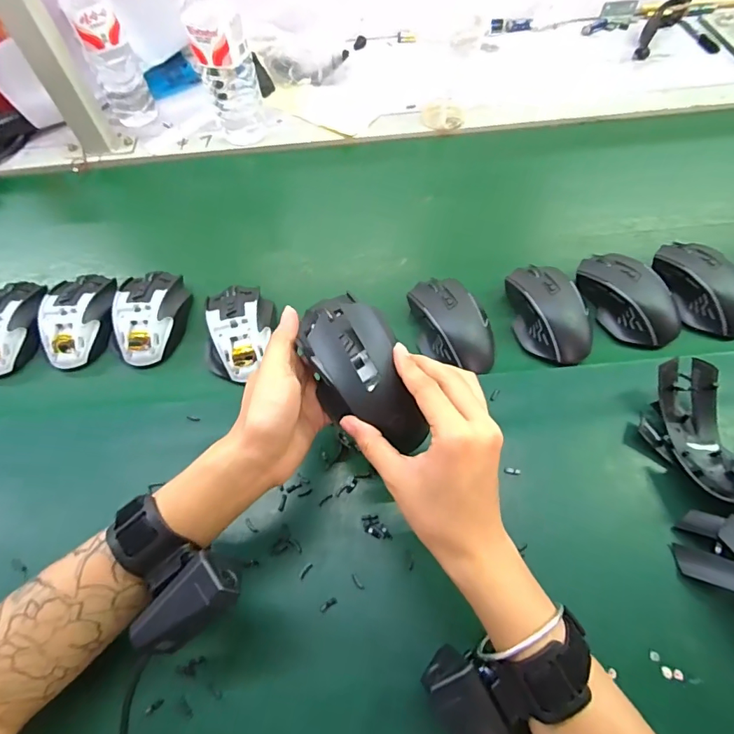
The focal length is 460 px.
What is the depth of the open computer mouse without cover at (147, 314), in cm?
49.4
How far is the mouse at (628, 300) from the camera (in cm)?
47.2
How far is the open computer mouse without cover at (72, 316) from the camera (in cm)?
49.8
